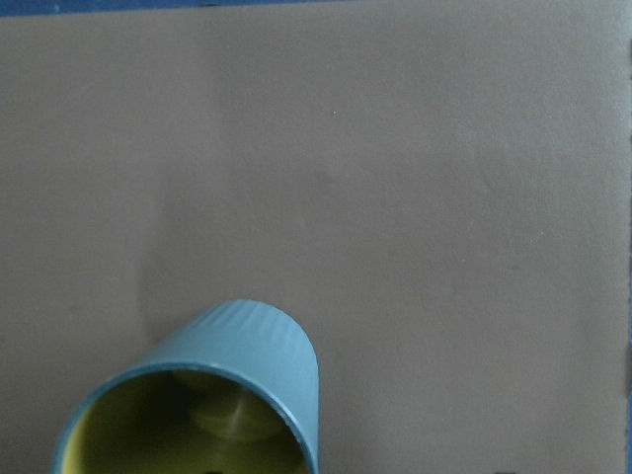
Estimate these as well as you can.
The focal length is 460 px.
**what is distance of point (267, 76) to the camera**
Maybe 226 millimetres.

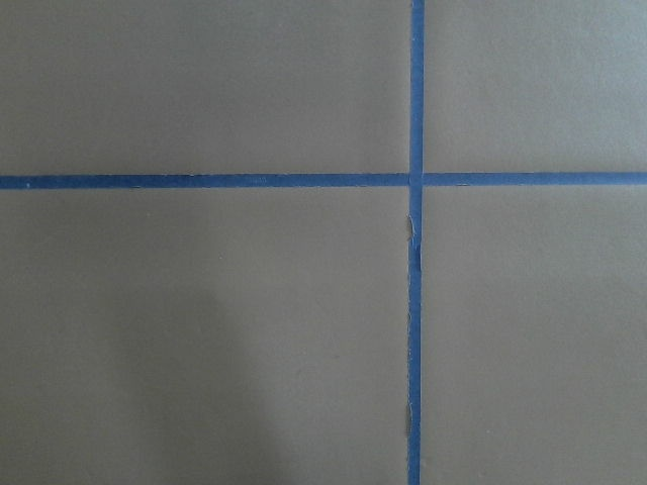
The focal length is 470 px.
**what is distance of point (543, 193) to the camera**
Maybe 369 millimetres.

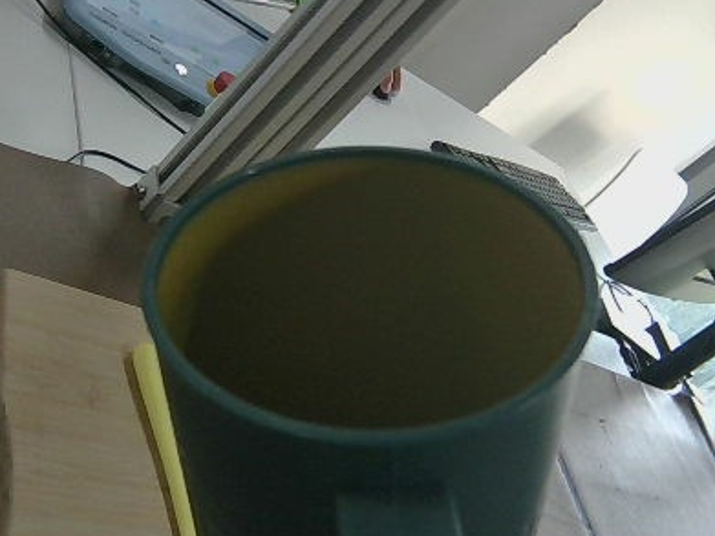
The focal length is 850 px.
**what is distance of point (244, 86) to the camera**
Maybe 506 millimetres.

